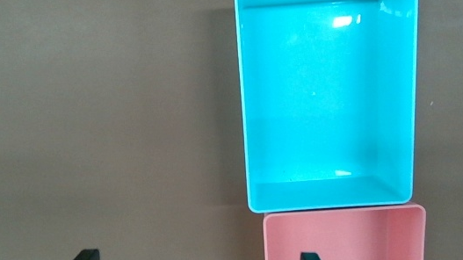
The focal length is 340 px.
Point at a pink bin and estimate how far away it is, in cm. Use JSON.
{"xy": [370, 248], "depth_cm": 60.6}
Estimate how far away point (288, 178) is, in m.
0.596
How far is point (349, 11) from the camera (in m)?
0.548
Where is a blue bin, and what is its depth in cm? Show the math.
Pixel: (327, 44)
Opposite edges: (242, 98), (414, 86)
Size in the image = √((414 − 242)² + (98 − 86)²) = 172 px
Actual size ≈ 25.6 cm
Distance from the camera = focal length × actual size / size in the image = 340 × 25.6 / 172 = 50.6 cm
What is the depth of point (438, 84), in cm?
56.3
